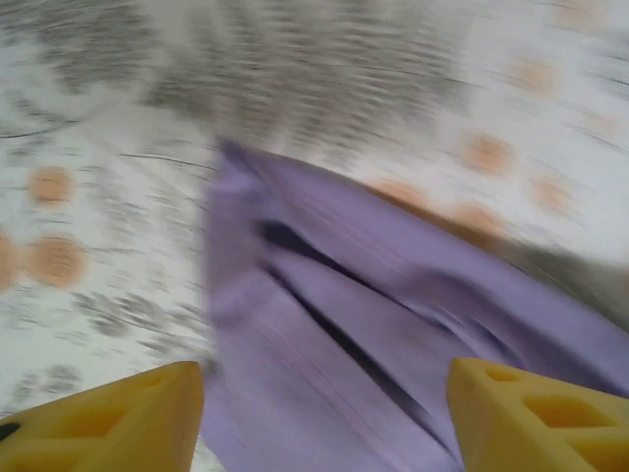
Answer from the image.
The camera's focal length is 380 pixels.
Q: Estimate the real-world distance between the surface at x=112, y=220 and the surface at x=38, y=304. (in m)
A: Approximately 0.061 m.
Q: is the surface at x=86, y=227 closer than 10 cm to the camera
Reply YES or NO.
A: NO.
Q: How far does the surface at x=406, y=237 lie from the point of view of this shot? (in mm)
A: Approximately 183 mm.
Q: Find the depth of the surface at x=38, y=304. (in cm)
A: Approximately 20.1 cm.
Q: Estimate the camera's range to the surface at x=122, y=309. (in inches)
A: Approximately 7.9 in.
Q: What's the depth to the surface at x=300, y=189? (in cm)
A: Approximately 19.2 cm.
